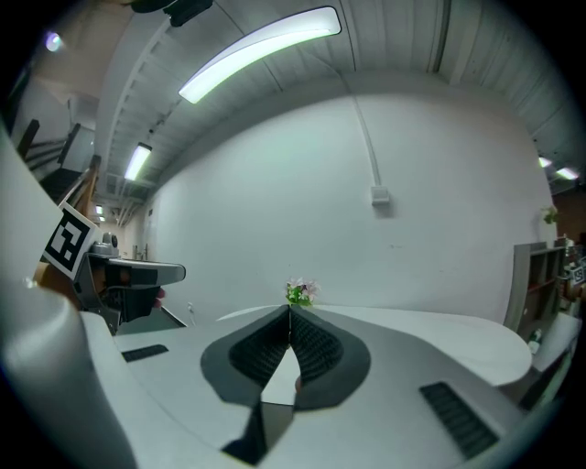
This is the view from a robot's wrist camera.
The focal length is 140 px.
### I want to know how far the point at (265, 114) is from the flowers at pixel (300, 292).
about 139.2 centimetres

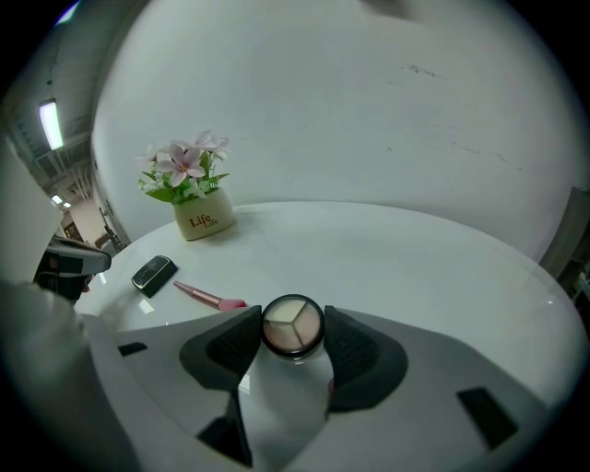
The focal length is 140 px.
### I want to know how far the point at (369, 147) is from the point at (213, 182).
about 32.1 centimetres

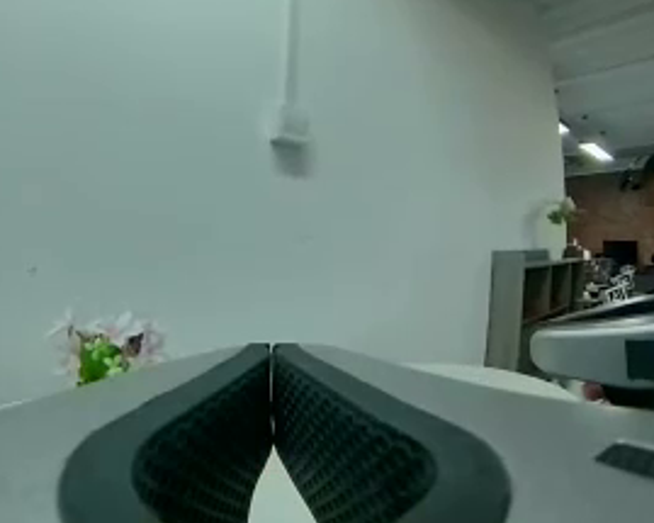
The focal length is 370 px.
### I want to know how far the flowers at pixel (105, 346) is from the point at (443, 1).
about 158.8 centimetres

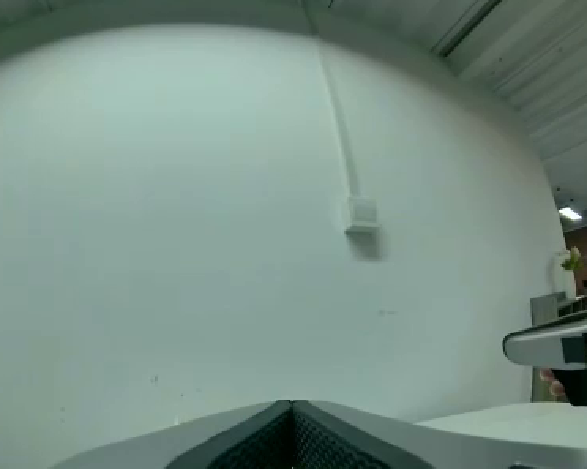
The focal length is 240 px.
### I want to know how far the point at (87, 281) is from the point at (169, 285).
about 18.5 centimetres

